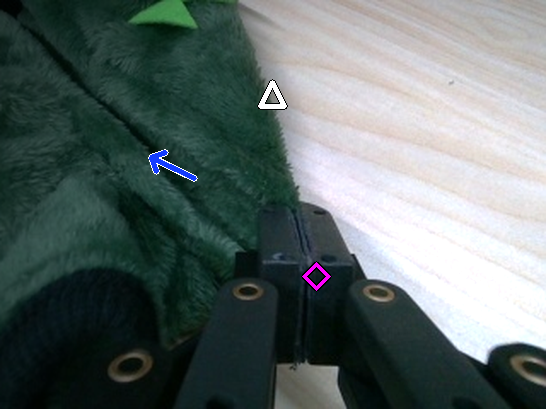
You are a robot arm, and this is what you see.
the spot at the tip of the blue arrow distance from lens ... 107 mm
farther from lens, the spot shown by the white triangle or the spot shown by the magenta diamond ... the spot shown by the white triangle
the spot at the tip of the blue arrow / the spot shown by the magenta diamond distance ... 62 mm
